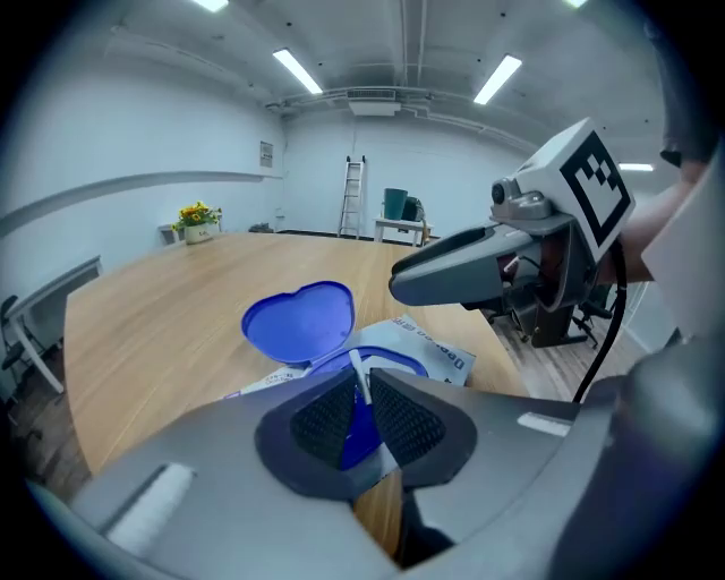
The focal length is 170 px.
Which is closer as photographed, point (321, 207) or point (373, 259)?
point (373, 259)

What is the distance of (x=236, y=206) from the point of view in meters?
2.62

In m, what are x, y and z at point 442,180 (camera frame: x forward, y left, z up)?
(3.092, -1.716, 2.224)

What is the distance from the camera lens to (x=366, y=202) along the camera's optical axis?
354.7 cm

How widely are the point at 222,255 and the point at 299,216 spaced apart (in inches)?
156.93

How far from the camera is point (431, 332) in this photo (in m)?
0.21

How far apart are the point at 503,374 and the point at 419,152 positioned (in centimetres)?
416.6

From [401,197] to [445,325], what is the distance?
58.90 inches

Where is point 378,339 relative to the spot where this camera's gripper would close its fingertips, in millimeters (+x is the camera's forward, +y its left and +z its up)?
(45, -8, 3)

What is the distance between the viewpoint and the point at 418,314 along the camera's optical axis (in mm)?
243

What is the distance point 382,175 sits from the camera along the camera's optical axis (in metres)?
3.27

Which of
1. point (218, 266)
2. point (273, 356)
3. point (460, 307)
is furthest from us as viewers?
point (218, 266)

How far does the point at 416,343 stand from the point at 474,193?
4283 millimetres

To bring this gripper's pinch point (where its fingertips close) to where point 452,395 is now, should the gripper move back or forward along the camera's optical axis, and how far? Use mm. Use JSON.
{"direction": "back", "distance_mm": 51}

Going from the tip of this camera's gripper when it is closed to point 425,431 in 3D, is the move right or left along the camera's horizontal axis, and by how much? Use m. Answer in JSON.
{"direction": "right", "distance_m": 0.017}

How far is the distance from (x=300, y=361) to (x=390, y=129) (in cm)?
437.7

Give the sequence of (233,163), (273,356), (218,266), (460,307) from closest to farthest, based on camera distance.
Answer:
1. (273,356)
2. (460,307)
3. (218,266)
4. (233,163)

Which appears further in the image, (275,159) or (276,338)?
(275,159)

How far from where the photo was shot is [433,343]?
155mm

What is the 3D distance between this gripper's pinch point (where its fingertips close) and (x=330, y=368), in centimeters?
3.9

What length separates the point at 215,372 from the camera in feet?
0.41

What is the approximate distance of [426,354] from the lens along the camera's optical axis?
0.14m

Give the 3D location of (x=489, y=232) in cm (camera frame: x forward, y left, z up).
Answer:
(11.5, -10.3, 4.2)

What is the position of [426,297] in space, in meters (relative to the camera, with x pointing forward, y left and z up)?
(0.091, -0.036, -0.007)

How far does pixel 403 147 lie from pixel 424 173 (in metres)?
0.71

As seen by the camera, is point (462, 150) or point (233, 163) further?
point (462, 150)

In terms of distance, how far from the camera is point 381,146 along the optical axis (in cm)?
303.1
